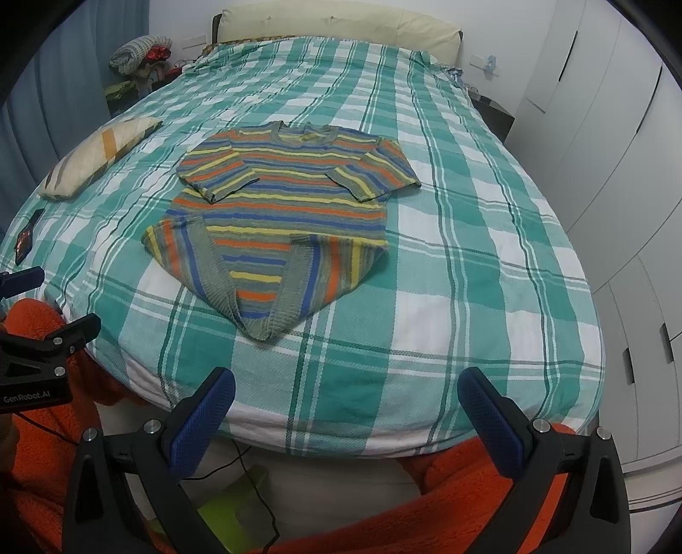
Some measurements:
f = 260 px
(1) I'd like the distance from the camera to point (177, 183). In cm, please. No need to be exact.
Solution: 40
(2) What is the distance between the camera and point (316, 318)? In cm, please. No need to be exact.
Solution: 30
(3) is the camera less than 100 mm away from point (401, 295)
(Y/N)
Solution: N
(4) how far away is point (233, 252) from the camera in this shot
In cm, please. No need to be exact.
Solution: 33
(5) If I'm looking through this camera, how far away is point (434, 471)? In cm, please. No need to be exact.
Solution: 27
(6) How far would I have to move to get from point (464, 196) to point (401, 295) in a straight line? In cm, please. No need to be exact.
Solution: 30
